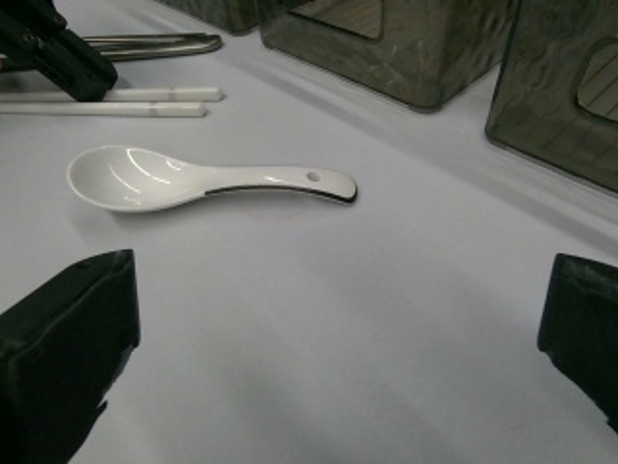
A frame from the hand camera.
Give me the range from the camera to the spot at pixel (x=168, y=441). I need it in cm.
13.2 cm

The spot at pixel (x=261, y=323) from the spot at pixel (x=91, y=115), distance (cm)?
20.0 cm

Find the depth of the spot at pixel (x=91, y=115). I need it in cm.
26.7 cm

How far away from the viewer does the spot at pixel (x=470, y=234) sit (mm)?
171 mm

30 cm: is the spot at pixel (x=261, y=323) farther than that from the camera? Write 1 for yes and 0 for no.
0

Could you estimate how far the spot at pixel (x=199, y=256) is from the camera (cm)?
18.1 cm

